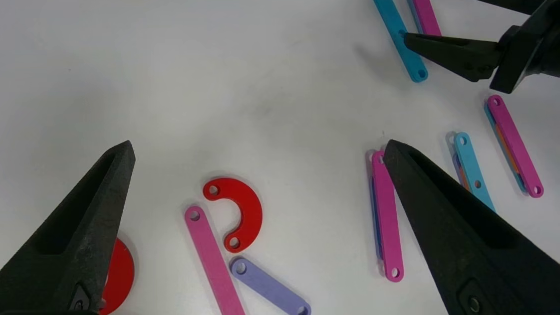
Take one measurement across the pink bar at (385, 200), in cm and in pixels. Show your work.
True size ≈ 13.0 cm
Edge pixels: (379, 151), (395, 281)
Apparent size = √((395 − 379)² + (281 − 151)²) = 131 px
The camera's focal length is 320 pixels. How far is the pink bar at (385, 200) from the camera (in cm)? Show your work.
Distance from the camera = focal length × true size ÷ apparent size = 320 × 13.0 ÷ 131 = 31.8 cm
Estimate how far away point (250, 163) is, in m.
0.309
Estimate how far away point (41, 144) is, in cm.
27.2
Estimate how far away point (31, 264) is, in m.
0.072
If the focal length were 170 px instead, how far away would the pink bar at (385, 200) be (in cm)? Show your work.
Distance from the camera = focal length × true size ÷ apparent size = 170 × 13.0 ÷ 131 = 16.9 cm
